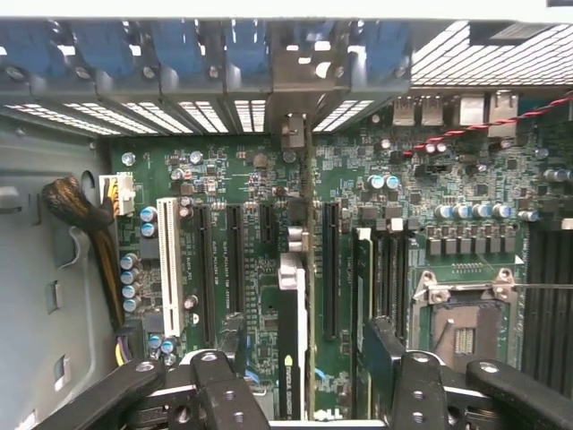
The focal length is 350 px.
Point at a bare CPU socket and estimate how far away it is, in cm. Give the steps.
Position in the image: (465, 336)
Opposite edges: (431, 336), (499, 336)
Span in pixels = 499 - 431 = 68 px
Physical span: about 5.0 cm
Distance = focal length * physical span / span in pixels = 350 * 5.0 / 68 = 25.7 cm
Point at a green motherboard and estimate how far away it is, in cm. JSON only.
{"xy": [242, 179], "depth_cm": 22.8}
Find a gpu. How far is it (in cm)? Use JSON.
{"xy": [294, 296], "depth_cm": 16.8}
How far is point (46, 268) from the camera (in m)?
0.165
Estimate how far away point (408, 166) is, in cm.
23.4
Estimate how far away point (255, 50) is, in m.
0.104
